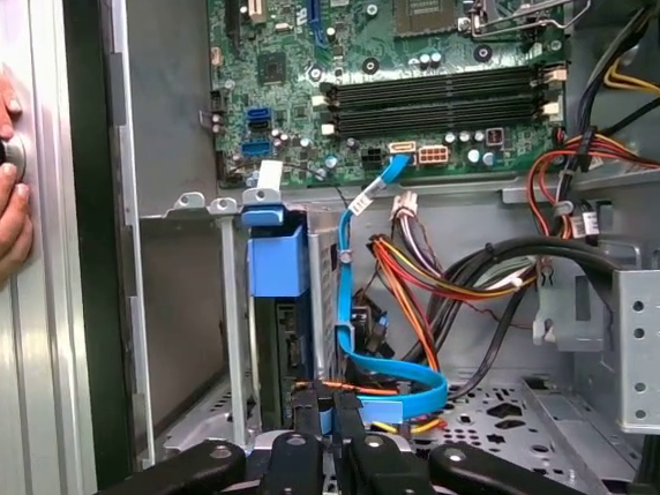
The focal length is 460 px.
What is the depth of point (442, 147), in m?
0.308
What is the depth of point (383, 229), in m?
0.341
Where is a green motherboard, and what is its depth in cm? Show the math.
Pixel: (353, 59)
Edge pixels: (211, 70), (564, 70)
Apparent size = 564 - 211 = 353 px
True size ≈ 24.5 cm
Distance from the camera = focal length · true size / apparent size = 460 · 24.5 / 353 = 31.9 cm
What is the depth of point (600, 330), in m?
0.264
